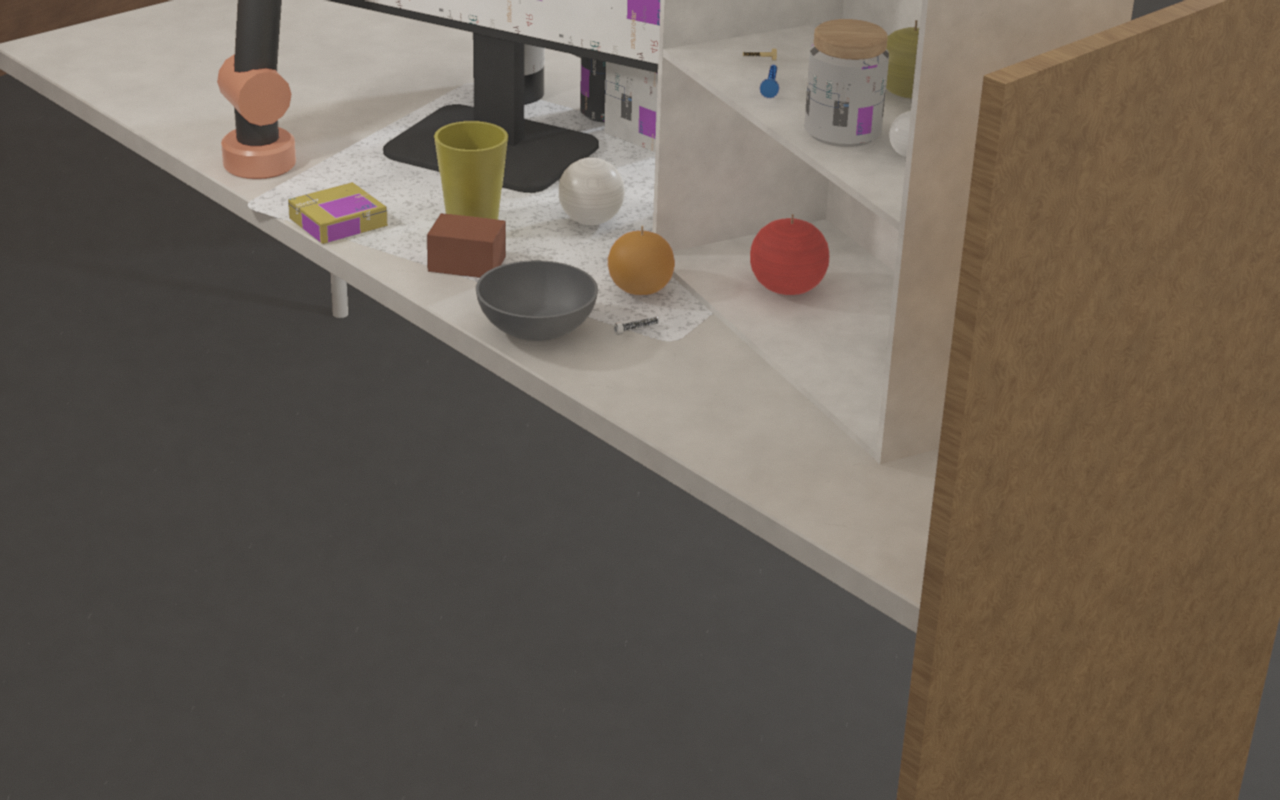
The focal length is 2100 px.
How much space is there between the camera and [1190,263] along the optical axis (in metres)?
1.772

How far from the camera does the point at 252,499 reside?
11.027 feet

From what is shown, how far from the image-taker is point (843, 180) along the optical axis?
6.191ft

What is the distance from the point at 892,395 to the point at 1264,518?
0.452 metres

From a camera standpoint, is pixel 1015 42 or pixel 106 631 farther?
pixel 106 631

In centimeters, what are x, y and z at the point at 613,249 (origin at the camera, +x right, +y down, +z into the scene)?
(-2.7, -15.6, 218.1)

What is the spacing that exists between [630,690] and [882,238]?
3.168 feet

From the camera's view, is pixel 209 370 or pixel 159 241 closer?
pixel 209 370

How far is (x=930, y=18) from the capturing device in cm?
171.5

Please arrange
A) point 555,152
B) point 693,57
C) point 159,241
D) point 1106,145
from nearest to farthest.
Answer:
point 1106,145 < point 693,57 < point 555,152 < point 159,241

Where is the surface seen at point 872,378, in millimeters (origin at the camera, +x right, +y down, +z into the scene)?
(227, -21, 2054)

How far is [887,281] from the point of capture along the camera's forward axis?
223.0 centimetres

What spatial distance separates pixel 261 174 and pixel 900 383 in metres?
0.880

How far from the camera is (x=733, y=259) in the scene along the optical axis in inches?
89.10

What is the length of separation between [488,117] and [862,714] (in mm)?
1023

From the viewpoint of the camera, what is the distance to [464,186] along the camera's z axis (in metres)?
2.266

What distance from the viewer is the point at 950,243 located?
1.844 meters
